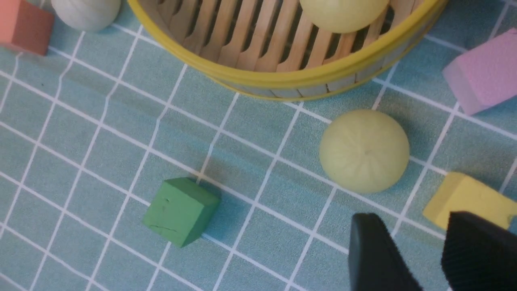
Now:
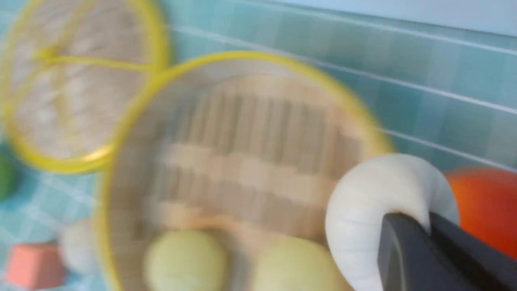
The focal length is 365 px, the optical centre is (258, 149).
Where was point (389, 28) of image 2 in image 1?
out of view
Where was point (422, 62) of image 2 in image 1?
out of view
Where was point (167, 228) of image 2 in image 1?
out of view
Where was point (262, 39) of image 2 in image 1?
out of view
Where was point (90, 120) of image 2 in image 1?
out of view
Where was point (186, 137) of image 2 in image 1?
out of view
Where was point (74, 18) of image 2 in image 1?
out of view
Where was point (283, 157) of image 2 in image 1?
out of view
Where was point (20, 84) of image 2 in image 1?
out of view
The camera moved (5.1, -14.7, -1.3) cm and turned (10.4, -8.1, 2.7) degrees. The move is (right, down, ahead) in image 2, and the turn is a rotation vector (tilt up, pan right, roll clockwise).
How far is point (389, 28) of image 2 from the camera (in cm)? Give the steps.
In image 1: out of view, so can't triangulate
Estimated depth ≈ 28.3 cm
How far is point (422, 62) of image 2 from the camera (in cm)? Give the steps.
In image 1: out of view, so can't triangulate
Estimated depth ≈ 27.1 cm
